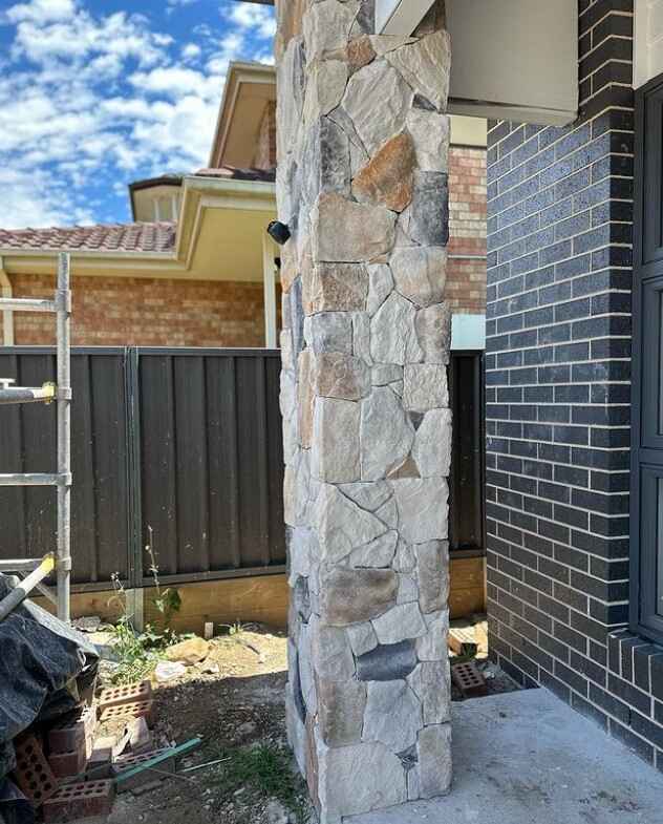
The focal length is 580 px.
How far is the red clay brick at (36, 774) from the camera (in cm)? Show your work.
Edge pixels: (20, 738), (45, 803)
Physical span ~ 25.2 cm
Apparent span = sqrt((45 - 20)**2 + (803 - 738)**2) = 70 px
Depth = focal length * physical span / apparent span = 580 * 25.2 / 70 = 208.8 cm
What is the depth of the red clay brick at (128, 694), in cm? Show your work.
Edge pixels: (98, 699), (152, 688)
Physical span ~ 26.7 cm
Apparent span = sqrt((152 - 98)**2 + (699 - 688)**2) = 55 px
Depth = focal length * physical span / apparent span = 580 * 26.7 / 55 = 281.6 cm
